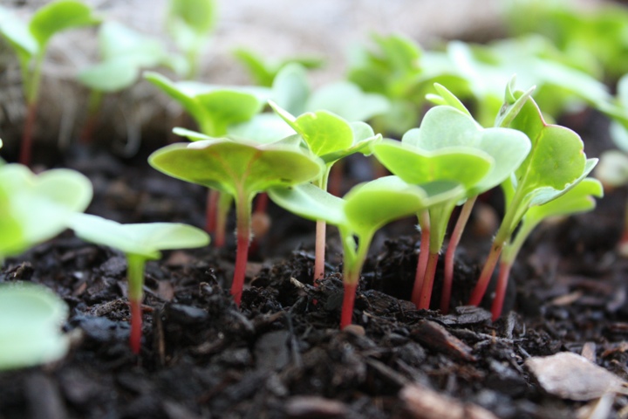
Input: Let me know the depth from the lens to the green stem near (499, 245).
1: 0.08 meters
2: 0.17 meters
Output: 2
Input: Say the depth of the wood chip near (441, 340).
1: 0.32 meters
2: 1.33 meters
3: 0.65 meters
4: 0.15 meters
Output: 4
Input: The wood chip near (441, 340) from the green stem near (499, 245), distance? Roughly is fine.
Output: 0.03 meters
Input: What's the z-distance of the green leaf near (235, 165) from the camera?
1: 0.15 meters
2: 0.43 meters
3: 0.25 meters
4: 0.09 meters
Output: 1
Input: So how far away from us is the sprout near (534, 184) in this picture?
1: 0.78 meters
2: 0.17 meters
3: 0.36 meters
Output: 2
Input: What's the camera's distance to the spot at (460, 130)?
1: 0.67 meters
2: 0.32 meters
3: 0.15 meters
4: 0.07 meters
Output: 3
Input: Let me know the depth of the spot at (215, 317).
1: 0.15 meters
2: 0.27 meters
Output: 1
